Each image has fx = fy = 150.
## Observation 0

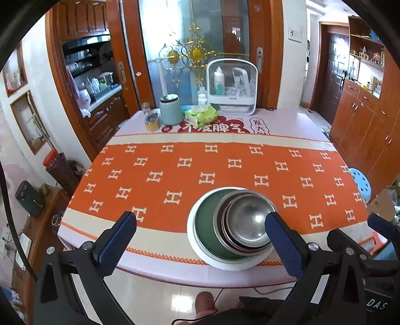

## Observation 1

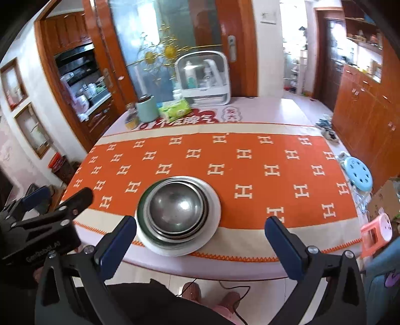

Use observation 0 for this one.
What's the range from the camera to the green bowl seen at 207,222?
0.339 metres

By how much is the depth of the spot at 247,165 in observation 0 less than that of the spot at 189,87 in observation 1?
0.202 metres

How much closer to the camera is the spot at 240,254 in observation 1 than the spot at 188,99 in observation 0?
0.605 metres

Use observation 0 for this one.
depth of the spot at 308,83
2.300 metres

